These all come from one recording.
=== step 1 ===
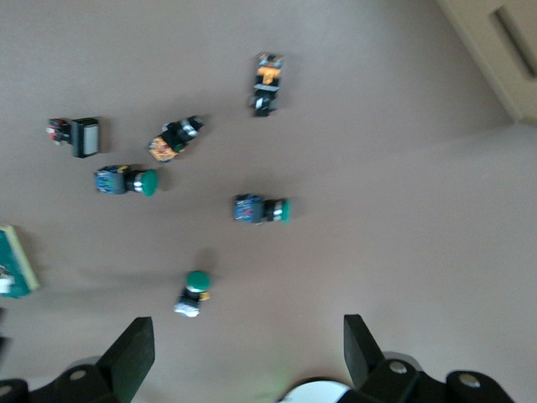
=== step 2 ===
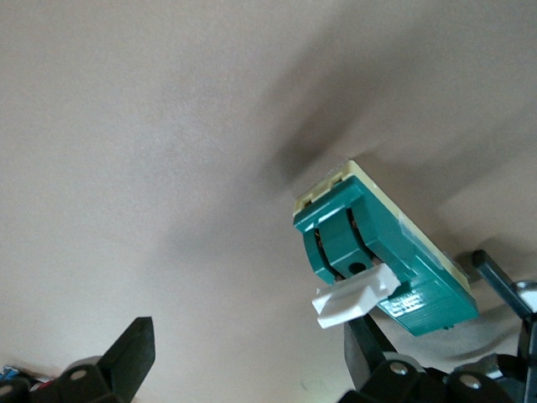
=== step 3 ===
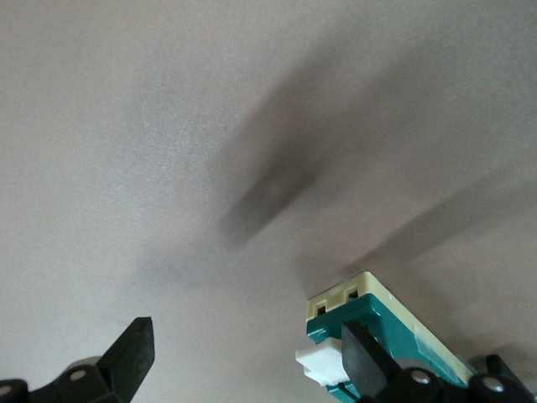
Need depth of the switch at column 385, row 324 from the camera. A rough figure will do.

0.16 m

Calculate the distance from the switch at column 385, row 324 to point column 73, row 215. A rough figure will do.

0.19 m

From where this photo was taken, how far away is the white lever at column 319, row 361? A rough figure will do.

0.16 m

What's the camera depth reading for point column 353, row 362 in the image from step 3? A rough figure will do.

0.13 m

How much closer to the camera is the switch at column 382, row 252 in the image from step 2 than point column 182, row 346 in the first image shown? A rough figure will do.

0.46 m

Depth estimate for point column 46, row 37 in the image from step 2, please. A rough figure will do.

0.17 m

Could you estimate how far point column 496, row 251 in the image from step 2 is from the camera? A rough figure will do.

0.20 m

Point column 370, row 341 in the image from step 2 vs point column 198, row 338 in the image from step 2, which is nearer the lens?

point column 370, row 341 in the image from step 2

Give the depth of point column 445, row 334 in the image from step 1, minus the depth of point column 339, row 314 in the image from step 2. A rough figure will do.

0.46 m

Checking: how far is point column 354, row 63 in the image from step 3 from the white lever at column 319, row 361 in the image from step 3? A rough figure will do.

0.14 m

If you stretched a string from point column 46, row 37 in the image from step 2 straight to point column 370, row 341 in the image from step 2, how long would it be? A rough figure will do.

0.22 m

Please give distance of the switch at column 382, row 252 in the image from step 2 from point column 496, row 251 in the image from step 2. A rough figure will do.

0.10 m

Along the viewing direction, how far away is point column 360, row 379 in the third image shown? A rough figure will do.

0.12 m

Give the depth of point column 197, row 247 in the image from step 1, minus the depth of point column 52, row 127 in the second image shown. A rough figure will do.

0.32 m

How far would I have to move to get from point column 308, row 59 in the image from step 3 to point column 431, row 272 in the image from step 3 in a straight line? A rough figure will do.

0.12 m

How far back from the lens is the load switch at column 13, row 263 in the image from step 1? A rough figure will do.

0.51 m

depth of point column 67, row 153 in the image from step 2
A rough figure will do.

0.21 m

